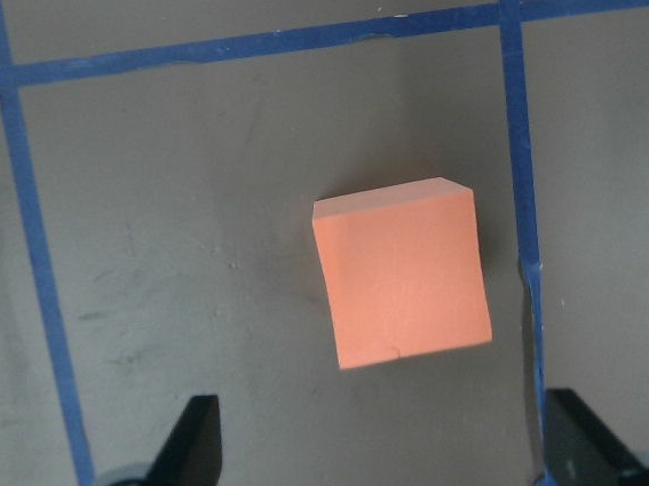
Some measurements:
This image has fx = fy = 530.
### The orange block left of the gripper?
No.

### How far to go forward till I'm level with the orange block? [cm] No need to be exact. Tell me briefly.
About 5 cm.

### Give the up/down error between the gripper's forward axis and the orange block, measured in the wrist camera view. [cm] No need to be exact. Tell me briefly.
You need 3 cm up.

